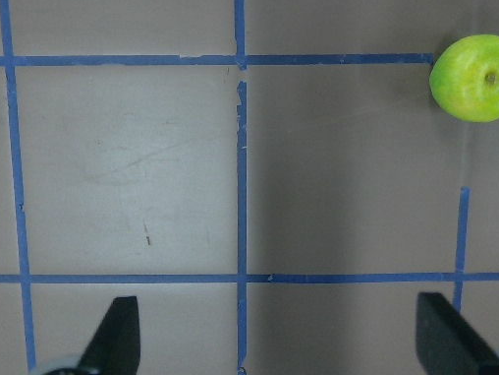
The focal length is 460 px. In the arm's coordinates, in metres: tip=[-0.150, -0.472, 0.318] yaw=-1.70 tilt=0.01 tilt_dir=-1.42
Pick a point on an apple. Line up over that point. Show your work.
Apple: pixel (479, 77)
Where the gripper would land: (252, 160)
Gap right in the image ≈ 0.201 m
Gap up in the image ≈ 0.081 m
Image right, in the arm's axes = (cos(yaw), sin(yaw)) = (cos(-1.70), sin(-1.70)) = (-0.129, -0.992)
Image up, in the arm's axes = (-sin(yaw), cos(yaw)) = (0.992, -0.129)
Move = gap right × image right + gap up × image up = 0.201 × (-0.129, -0.992) + 0.081 × (0.992, -0.129) = (0.054, -0.210) m
New position = tip + move = (-0.150, -0.472) + (0.054, -0.210) = (-0.096, -0.682) m
Distance to move = √(0.054² + (-0.210)²) = 0.217 m
Lined up to begin with (within 0.02 m)? 0.217 ≥ 0.02, so no
